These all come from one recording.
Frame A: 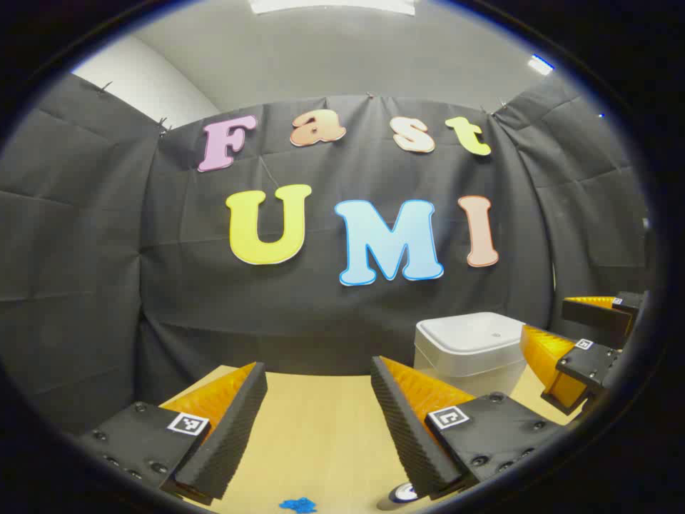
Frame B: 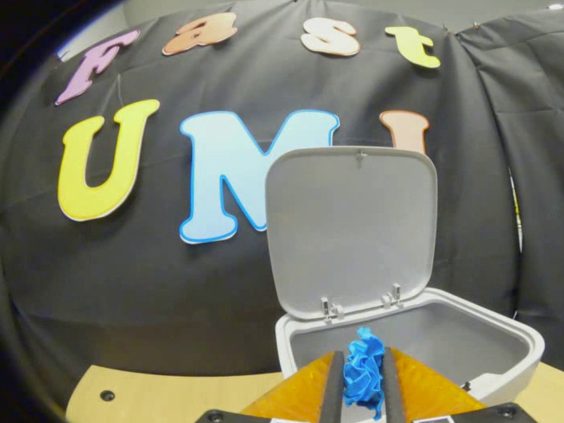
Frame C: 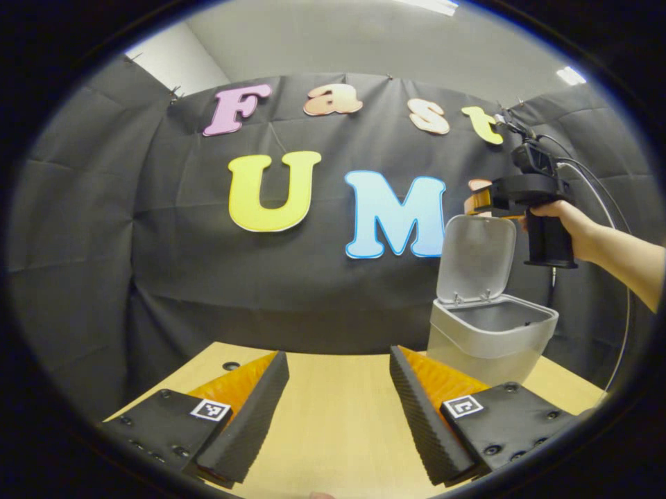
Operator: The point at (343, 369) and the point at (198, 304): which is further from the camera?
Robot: point at (198, 304)
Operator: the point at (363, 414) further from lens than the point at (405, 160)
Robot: no
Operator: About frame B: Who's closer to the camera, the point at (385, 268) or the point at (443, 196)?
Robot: point at (385, 268)
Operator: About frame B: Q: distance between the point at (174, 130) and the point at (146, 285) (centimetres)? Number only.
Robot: 40.7
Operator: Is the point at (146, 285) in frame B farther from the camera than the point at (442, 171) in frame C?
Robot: no
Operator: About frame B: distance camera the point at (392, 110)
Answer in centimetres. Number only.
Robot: 72.6
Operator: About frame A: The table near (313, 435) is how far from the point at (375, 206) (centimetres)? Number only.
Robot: 87.3
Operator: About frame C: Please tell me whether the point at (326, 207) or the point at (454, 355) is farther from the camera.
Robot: point at (326, 207)
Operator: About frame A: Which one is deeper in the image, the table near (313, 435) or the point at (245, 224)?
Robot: point at (245, 224)
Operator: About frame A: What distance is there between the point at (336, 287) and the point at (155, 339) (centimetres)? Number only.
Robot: 90.5
